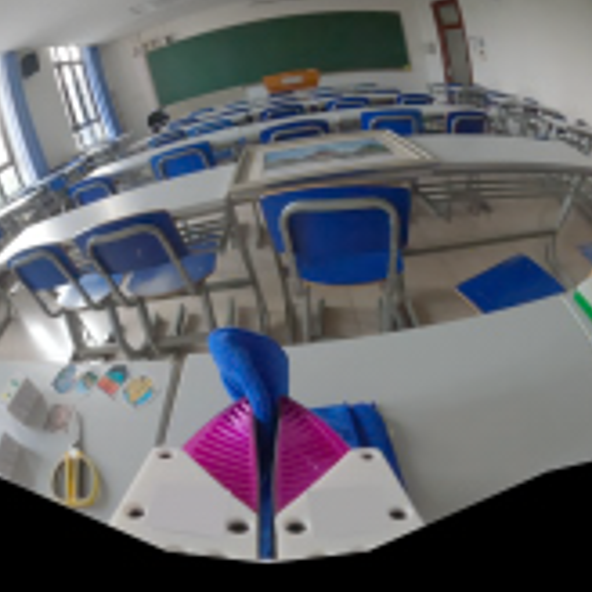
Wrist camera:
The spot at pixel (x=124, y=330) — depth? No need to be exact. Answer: 165 cm
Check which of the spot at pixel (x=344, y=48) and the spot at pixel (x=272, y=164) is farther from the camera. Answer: The spot at pixel (x=344, y=48)
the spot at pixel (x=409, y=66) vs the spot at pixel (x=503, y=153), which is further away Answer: The spot at pixel (x=409, y=66)
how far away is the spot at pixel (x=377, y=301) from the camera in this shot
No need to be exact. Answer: 160 cm
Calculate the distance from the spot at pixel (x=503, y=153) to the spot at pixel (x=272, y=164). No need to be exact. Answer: 88 cm
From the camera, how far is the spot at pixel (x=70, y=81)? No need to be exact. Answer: 374 cm
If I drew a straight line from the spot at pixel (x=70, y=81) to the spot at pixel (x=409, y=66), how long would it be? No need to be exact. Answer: 701 cm
